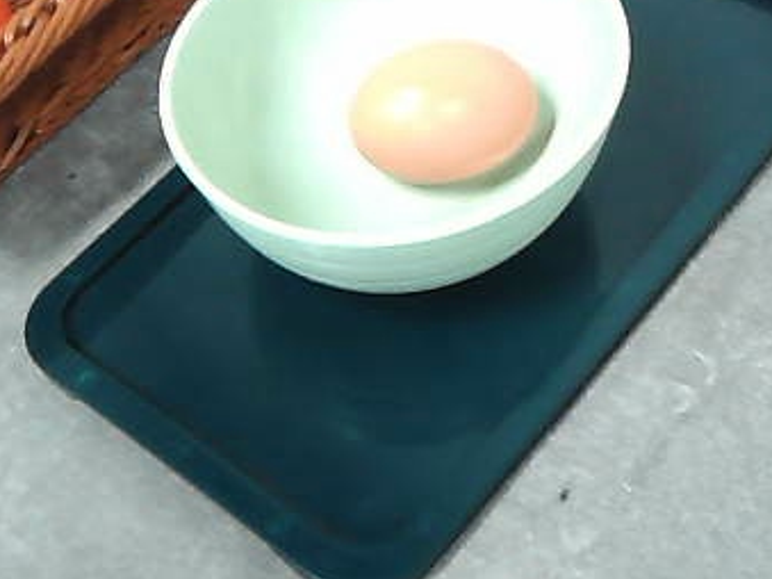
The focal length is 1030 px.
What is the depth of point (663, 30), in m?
0.365
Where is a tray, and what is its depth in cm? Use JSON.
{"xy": [349, 422], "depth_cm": 31.0}
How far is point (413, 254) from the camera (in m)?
0.272
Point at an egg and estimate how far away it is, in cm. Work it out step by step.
Location: (445, 110)
Endpoints: (349, 112), (538, 112)
Span in pixels = 538 − 349 = 189 px
True span ≈ 6.0 cm
Depth = focal length × true span ÷ span in pixels = 1030 × 6.0 ÷ 189 = 32.7 cm
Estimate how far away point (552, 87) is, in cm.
32.2
